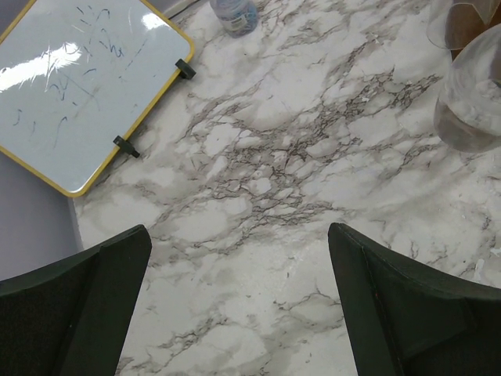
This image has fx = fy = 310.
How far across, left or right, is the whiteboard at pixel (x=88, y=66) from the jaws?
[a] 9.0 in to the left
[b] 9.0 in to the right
a
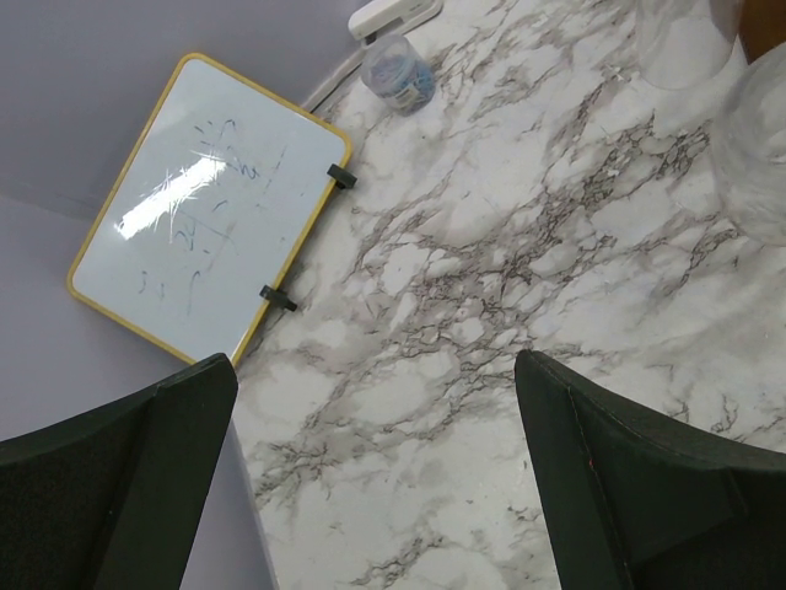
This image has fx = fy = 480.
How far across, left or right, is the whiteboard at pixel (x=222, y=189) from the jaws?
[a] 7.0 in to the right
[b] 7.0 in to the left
b
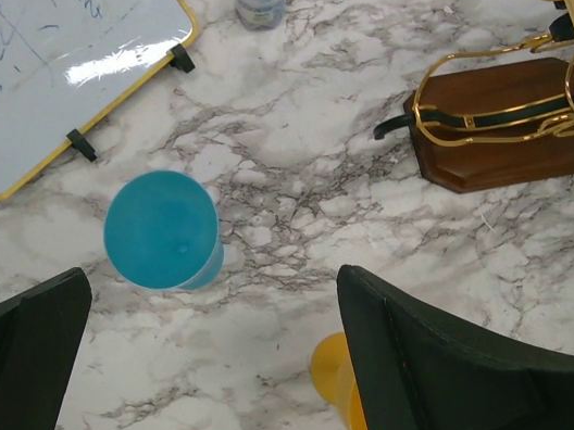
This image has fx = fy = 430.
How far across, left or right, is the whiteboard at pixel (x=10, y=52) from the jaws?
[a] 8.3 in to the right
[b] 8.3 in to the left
b
